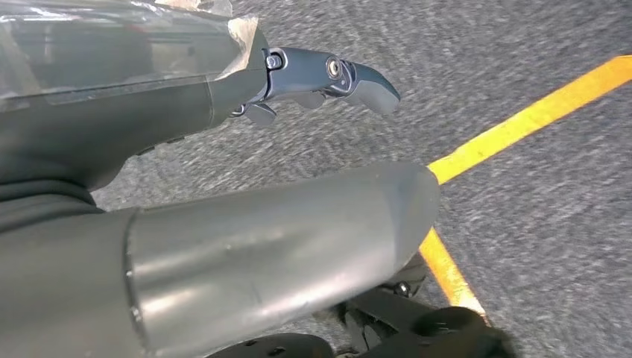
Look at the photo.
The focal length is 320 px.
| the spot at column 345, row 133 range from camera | 9.9 inches |
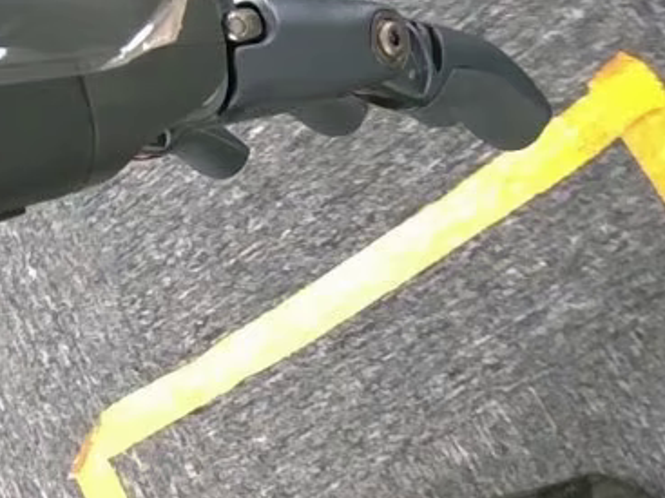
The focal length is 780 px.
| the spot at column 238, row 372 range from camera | 10.2 inches |
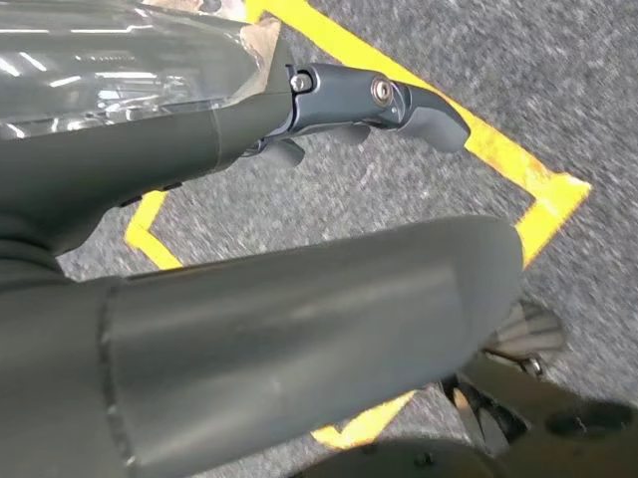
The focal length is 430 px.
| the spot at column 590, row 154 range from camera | 7.3 inches |
